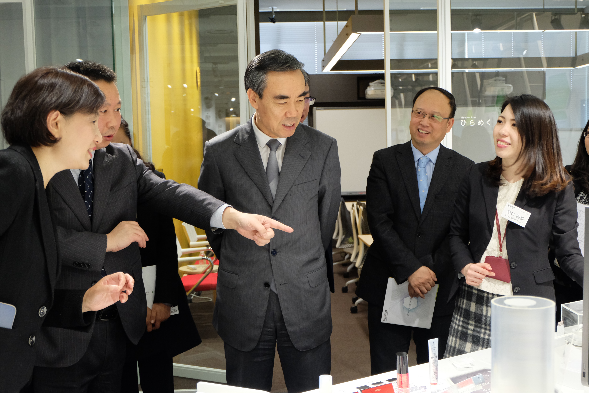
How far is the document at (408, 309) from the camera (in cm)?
273.0
